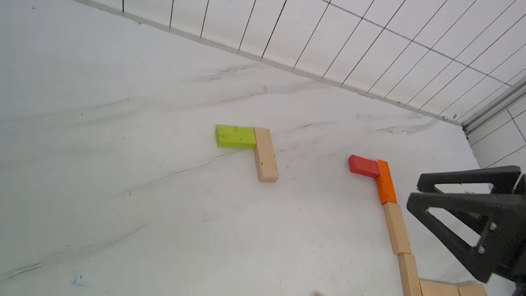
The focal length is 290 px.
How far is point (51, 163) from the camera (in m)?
0.331
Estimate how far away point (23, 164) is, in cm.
32.0
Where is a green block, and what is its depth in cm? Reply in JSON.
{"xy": [236, 137], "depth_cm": 44.3}
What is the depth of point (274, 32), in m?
0.560
